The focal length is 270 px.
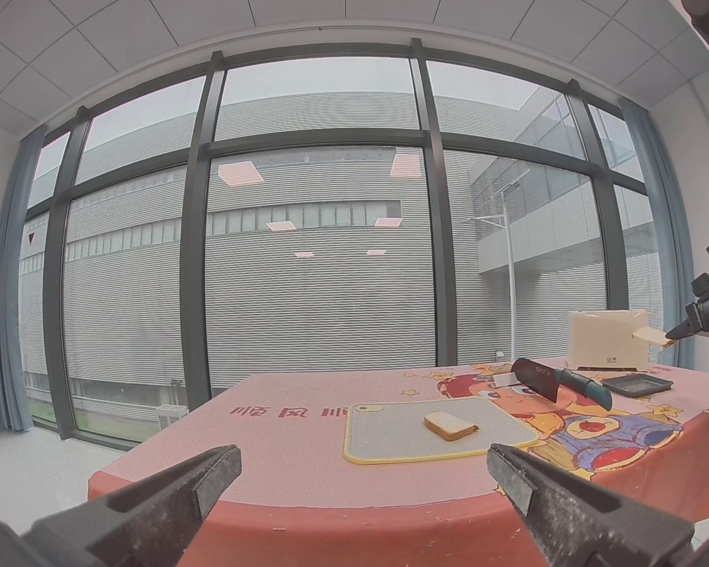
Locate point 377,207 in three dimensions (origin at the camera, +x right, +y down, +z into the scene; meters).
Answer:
(0.136, -0.455, 1.575)

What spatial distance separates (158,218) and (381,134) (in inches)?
60.69

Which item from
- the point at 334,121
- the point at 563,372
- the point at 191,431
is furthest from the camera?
the point at 334,121

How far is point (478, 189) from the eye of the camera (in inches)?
62.01

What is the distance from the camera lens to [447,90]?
5.510ft

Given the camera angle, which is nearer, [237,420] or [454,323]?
[237,420]

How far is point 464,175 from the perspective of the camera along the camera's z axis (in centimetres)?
158.5

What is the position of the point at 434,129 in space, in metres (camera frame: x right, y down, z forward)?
(0.479, -0.947, 1.495)

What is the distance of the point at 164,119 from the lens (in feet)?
5.179

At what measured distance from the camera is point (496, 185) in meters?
1.584

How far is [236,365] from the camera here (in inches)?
57.66

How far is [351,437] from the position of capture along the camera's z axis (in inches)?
12.47

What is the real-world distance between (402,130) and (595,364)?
1.597 m

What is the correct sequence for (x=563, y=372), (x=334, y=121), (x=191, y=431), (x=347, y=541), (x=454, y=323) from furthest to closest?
1. (x=334, y=121)
2. (x=454, y=323)
3. (x=563, y=372)
4. (x=191, y=431)
5. (x=347, y=541)

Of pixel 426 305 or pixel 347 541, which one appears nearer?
pixel 347 541

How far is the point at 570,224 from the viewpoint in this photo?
1.569 meters

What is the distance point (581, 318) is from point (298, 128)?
179.3cm

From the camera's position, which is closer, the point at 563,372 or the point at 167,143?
the point at 563,372

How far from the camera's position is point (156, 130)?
1.567 metres

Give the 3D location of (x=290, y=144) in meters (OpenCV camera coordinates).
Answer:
(-0.389, -0.866, 1.556)

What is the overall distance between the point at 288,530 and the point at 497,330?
1.602 meters

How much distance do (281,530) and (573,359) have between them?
0.774m

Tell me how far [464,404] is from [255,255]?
4.648 ft
